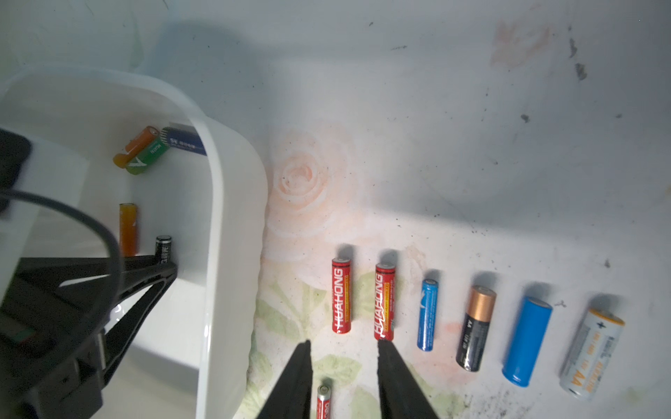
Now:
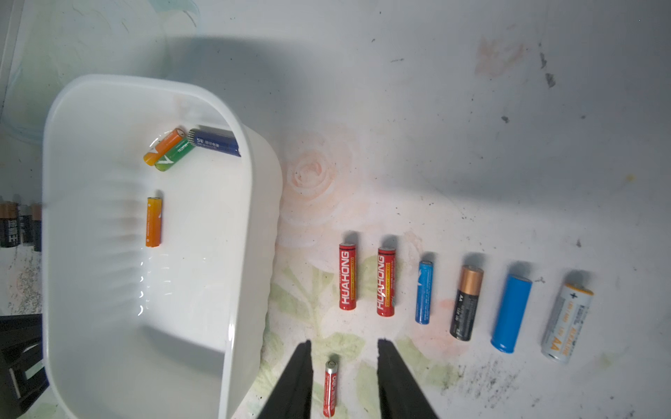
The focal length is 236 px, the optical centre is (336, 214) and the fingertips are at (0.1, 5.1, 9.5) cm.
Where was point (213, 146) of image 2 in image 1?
[188, 147]
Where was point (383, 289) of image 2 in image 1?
[381, 311]
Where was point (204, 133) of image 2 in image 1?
[179, 132]
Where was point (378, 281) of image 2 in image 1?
[375, 302]
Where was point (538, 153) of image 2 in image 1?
[562, 158]
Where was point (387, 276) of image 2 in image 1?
[386, 297]
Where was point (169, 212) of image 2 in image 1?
[144, 220]
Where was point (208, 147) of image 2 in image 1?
[183, 148]
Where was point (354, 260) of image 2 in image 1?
[349, 278]
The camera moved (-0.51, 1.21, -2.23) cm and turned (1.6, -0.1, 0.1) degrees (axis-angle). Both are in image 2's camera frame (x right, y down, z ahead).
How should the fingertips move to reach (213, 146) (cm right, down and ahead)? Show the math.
In image 1: (188, 147)
Lens distortion: small
With the camera's turn undone = (188, 147) rotated by (-1.6, 0.1, -0.1) degrees = (190, 154)
Shift in x = 190 - 213 = -23 px
Pixels from centre = 190 - 336 = -146 px
Depth = (focal length * move right - pixels from centre * move ahead) / shift = (236 * (-0.51) - (-146) * (-2.23)) / (-23) = (-120.36 - 325.58) / (-23) = -445.94 / (-23) = 19.4 cm
Right of the camera ≈ -10.2 cm
Down from the camera ≈ -5.3 cm
Offset = (right, down, depth) - fingertips = (-10.2, -5.3, 19.4) - (0.1, 5.1, 9.5) = (-10.3, -10.4, 9.9) cm
Between the fingers? no
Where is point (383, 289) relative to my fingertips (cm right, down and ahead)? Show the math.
In image 1: (381, 311)
Lens distortion: small
With the camera's turn undone = (381, 311) rotated by (-1.6, 0.1, -0.1) degrees = (382, 319)
Shift in y = 319 - 289 = 30 px
Pixels from centre = 319 - 214 = 105 px
Depth = (focal length * move down - pixels from centre * move ahead) / shift = (236 * 1.21 - 105 * (-2.23)) / 30 = (285.56 - (-234.15)) / 30 = 519.71 / 30 = 17.3 cm
Right of the camera ≈ 3.5 cm
Down from the camera ≈ 5.1 cm
Offset = (right, down, depth) - fingertips = (3.5, 5.1, 17.3) - (0.1, 5.1, 9.5) = (3.4, 0.0, 7.8) cm
Between the fingers? no
